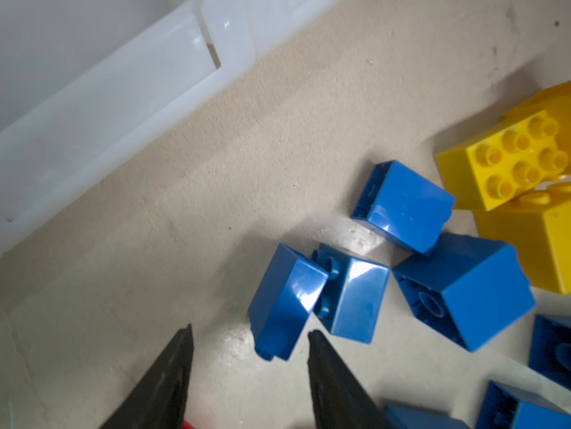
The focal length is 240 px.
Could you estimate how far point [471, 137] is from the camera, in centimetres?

The depth of point [471, 137] is 15.0 cm.

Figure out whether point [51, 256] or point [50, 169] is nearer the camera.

Point [50, 169] and point [51, 256] differ in depth, and the closer of them is point [50, 169].

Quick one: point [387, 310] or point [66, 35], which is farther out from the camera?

In terms of distance to the camera, between point [66, 35] and point [387, 310] the larger belongs to point [387, 310].

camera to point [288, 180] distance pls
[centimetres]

Point [288, 180] lies at roughly 12.8 cm from the camera.

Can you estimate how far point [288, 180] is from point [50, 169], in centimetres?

Point [50, 169] and point [288, 180] are 9.9 cm apart.

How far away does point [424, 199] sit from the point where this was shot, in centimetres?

The depth of point [424, 199] is 13.1 cm.

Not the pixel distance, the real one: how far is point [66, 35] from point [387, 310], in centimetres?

The straight-line distance between point [66, 35] and point [387, 310] is 20.7 cm.

